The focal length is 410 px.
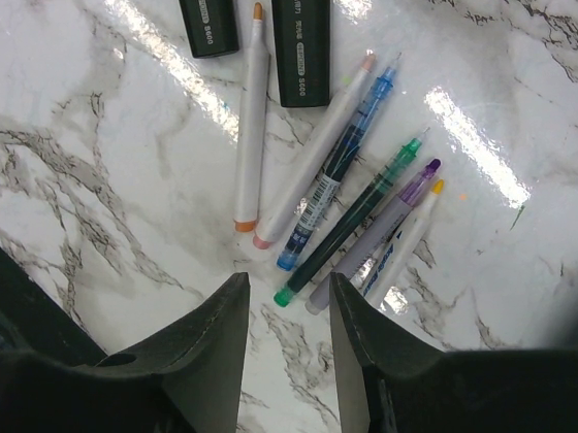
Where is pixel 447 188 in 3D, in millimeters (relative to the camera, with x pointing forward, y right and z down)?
(201, 80, -14)

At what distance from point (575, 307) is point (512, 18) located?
0.148m

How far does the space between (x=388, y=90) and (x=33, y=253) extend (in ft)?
0.786

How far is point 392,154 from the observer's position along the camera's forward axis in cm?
20.3

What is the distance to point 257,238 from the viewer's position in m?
0.218

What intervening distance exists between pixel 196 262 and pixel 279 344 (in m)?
0.071

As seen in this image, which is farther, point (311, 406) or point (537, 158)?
point (311, 406)

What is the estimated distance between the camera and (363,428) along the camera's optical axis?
0.063 metres

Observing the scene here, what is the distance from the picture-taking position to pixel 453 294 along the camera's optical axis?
21.5 centimetres

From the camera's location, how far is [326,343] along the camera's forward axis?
9.42 inches

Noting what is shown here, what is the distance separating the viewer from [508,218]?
7.82 inches

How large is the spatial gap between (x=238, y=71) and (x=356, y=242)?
4.20 inches

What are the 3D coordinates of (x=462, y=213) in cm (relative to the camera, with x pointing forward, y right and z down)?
(20.3, 8.9, -0.1)

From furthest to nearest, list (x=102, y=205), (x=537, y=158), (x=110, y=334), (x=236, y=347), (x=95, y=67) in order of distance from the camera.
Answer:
(x=110, y=334) > (x=102, y=205) > (x=95, y=67) > (x=537, y=158) > (x=236, y=347)

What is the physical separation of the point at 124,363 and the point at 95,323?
22.7 centimetres

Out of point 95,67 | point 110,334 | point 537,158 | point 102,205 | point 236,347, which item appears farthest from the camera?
point 110,334

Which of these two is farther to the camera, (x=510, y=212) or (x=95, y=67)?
(x=95, y=67)

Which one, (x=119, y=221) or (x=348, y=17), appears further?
(x=119, y=221)

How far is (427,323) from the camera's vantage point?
22.2 cm

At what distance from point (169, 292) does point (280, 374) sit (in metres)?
0.086

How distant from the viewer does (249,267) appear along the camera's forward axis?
0.774ft

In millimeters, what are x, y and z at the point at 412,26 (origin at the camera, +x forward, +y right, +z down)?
(186, 57, -88)

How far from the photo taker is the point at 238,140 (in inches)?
8.20
